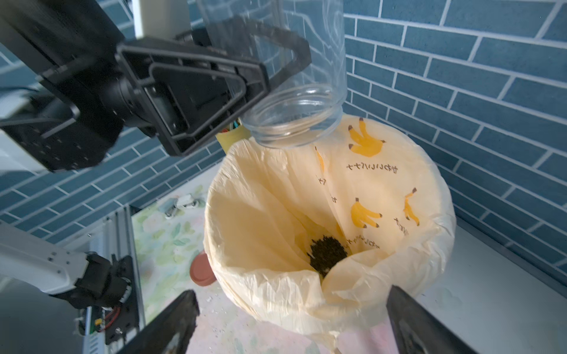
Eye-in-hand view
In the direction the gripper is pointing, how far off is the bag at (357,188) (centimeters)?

Approx. 23.7 centimeters.

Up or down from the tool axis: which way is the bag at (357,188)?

Down.

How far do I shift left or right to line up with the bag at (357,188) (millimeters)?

118 millimeters to the right.

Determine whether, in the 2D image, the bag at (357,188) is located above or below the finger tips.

Above.

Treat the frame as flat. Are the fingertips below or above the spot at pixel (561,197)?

Below.

